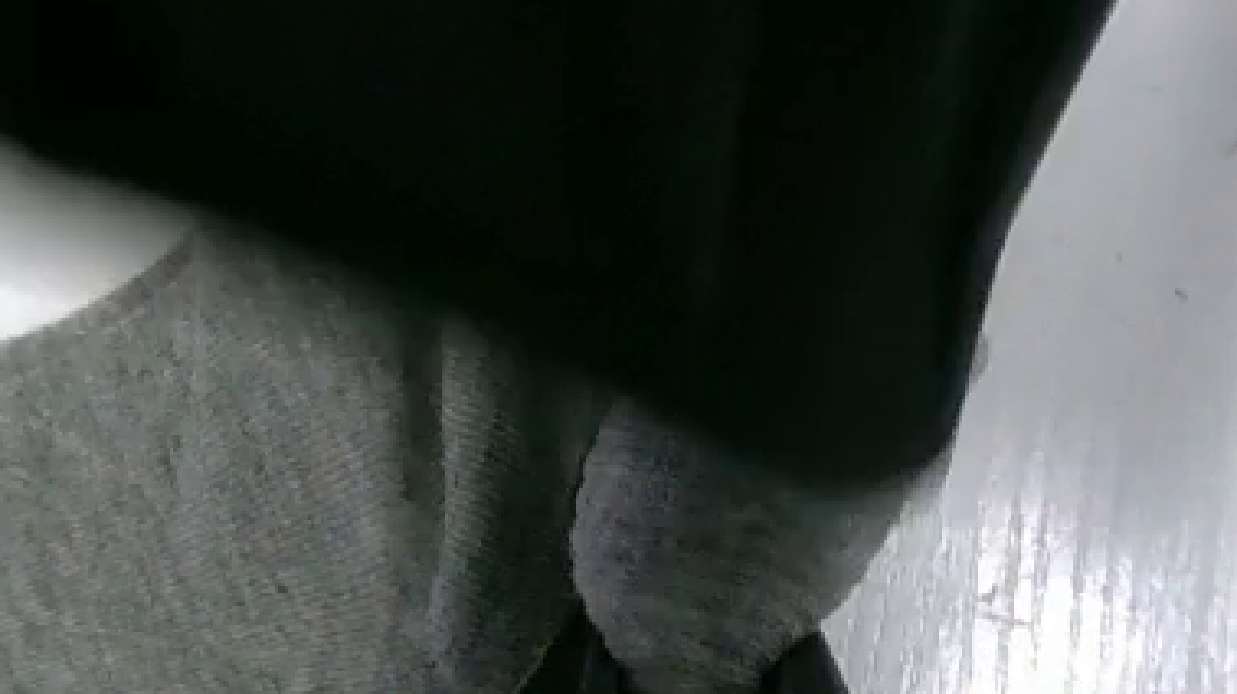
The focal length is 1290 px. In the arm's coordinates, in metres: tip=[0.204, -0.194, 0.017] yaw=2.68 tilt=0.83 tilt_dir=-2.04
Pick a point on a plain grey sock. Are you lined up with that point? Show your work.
Plain grey sock: pixel (53, 610)
Where the gripper would land if lowered vertically: (713, 635)
Gap right in the picture ≈ -0.079 m
Gap up in the picture ≈ 0.002 m
Picture right, in the arm's axes = (cos(yaw), sin(yaw)) = (cos(2.68), sin(2.68)) = (-0.895, 0.445)
Picture up, in the arm's axes = (-sin(yaw), cos(yaw)) = (-0.445, -0.895)
Move = gap right × picture right + gap up × picture up = -0.079 × (-0.895, 0.445) + 0.002 × (-0.445, -0.895) = (0.070, -0.037) m
New position = tip + move = (0.204, -0.194) + (0.070, -0.037) = (0.274, -0.231) m
Length of the move = √(0.070² + (-0.037)²) = 0.079 m
Lined up (within 0.02 m)? 0.079 ≥ 0.02, so no
